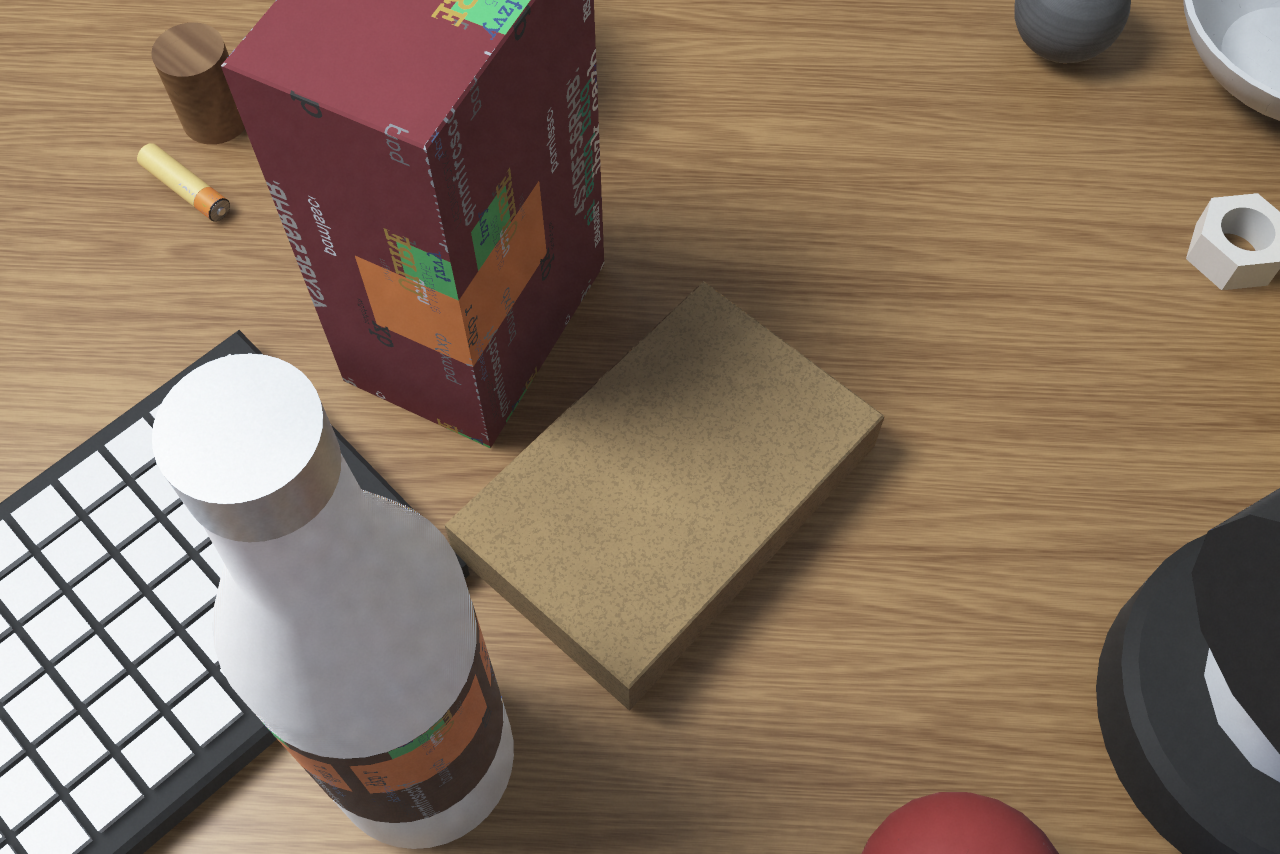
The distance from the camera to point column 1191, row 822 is 40.8 centimetres.
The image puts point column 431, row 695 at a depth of 31.8 centimetres.
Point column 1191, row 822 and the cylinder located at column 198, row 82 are 43.9 centimetres apart.
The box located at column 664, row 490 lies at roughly 46.1 centimetres from the camera.
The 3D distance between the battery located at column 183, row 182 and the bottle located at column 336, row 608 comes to 31.4 centimetres.
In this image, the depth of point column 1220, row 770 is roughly 40.8 centimetres.
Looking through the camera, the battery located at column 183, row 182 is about 54.1 centimetres away.
